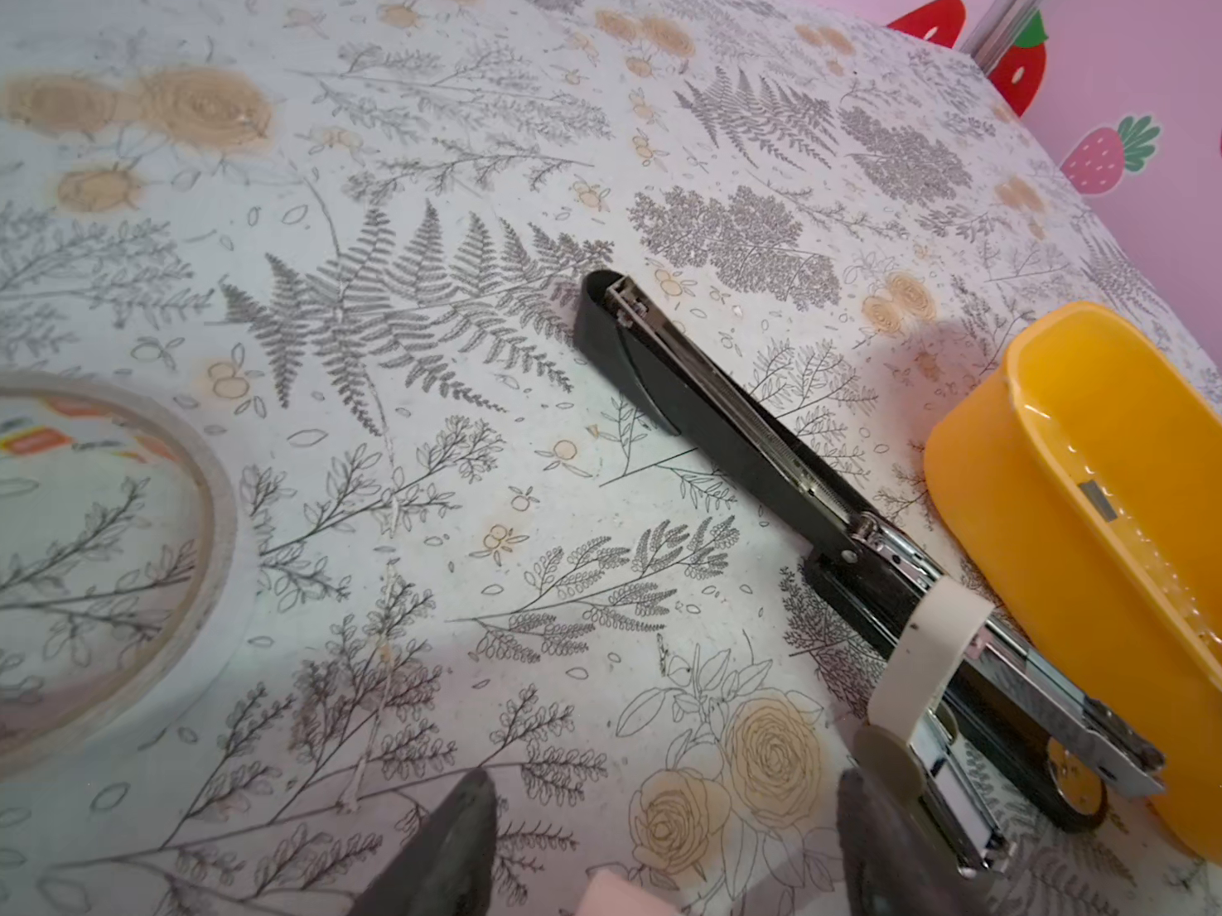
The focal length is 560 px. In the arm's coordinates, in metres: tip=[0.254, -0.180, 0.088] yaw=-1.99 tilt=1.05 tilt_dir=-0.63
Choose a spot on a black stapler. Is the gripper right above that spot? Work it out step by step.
Black stapler: at (760, 441)
Where the gripper would land: (564, 820)
Error right in the picture: about 0.059 m
Error up in the picture: about 0.120 m
Picture right, in the arm's axes = (cos(yaw), sin(yaw)) = (cos(-1.99), sin(-1.99)) = (-0.407, -0.913)
Picture up, in the arm's axes = (-sin(yaw), cos(yaw)) = (0.913, -0.407)
Move = error right * picture right + error up * picture up = 0.059 * (-0.407, -0.913) + 0.120 * (0.913, -0.407) = (0.086, -0.103) m
Goal = tip + move = (0.254, -0.180) + (0.086, -0.103) = (0.340, -0.283) m
Length of the move = sqrt(0.086^2 + (-0.103)^2) = 0.134 m
Lined up (within 0.02 m)? 0.134 >= 0.02, so no
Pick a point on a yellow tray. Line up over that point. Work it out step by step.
Yellow tray: at (1010, 511)
Where the gripper would land: (564, 820)
Error right in the picture: about 0.174 m
Error up in the picture: about 0.107 m
Picture right, in the arm's axes = (cos(yaw), sin(yaw)) = (cos(-1.99), sin(-1.99)) = (-0.407, -0.913)
Picture up, in the arm's axes = (-sin(yaw), cos(yaw)) = (0.913, -0.407)
Move = error right * picture right + error up * picture up = 0.174 * (-0.407, -0.913) + 0.107 * (0.913, -0.407) = (0.027, -0.202) m
Goal = tip + move = (0.254, -0.180) + (0.027, -0.202) = (0.281, -0.382) m
Length of the move = sqrt(0.027^2 + (-0.202)^2) = 0.204 m
Lined up already (within 0.02 m)? 0.204 >= 0.02, so no
